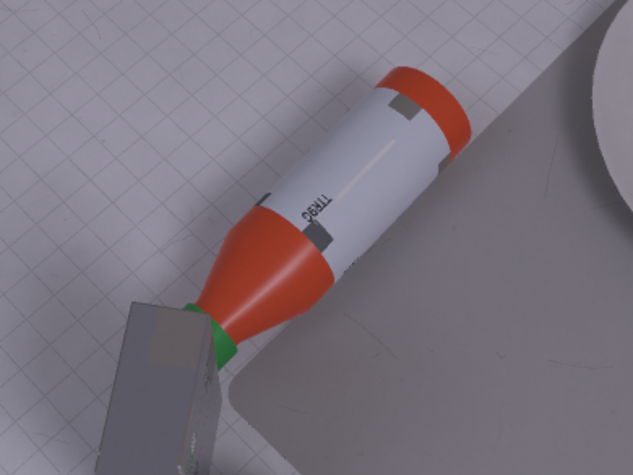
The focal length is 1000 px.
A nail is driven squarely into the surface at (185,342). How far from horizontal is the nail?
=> 90°.
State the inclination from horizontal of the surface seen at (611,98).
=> 30°.
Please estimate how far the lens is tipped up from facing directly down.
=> 23°.
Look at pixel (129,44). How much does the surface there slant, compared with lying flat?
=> 0°.
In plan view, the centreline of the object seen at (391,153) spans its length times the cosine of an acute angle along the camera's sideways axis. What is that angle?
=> 49°.
